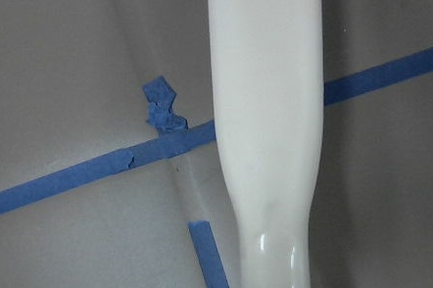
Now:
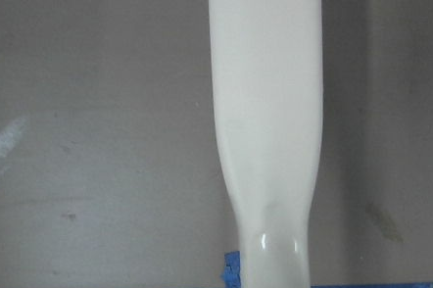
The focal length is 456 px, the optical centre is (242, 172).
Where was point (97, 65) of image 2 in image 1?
out of view
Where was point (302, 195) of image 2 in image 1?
moved
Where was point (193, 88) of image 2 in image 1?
out of view
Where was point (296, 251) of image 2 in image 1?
moved
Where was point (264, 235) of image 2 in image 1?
moved
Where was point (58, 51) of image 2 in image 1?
out of view
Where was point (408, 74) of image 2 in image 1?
out of view
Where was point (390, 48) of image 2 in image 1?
out of view
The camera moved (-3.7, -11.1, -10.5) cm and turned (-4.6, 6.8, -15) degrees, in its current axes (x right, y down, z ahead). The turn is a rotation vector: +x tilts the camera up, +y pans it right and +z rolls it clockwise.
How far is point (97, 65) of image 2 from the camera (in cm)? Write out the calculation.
Match in image 1: out of view, so can't triangulate
Depth by eye ≈ 28.9 cm
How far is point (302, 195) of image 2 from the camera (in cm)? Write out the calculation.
Match in image 1: it moved, so can't triangulate
Depth by eye ≈ 16.1 cm
